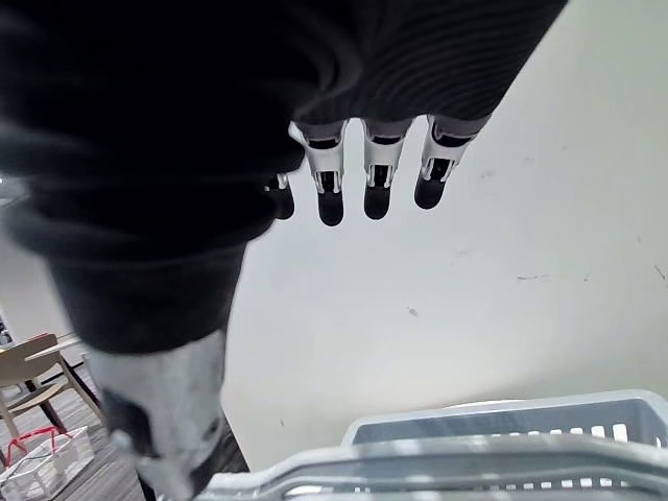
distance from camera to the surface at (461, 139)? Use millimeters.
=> 121
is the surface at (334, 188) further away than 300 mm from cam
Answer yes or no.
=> no
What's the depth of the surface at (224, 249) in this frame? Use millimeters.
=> 61
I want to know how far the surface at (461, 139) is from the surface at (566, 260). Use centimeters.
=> 46.9
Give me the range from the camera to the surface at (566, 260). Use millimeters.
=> 472
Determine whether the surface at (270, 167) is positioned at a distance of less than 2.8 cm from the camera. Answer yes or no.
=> no
